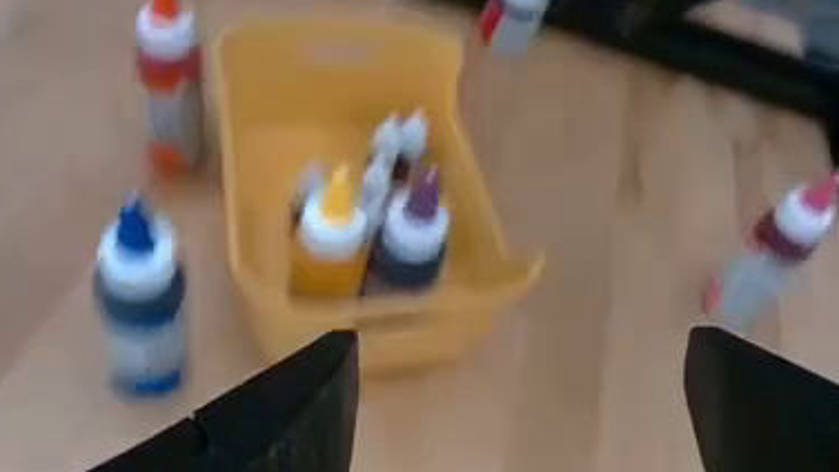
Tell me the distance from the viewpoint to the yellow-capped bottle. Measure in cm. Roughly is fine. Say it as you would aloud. Thirty centimetres
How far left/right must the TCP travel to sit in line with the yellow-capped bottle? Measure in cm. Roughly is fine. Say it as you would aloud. Seven centimetres to the left
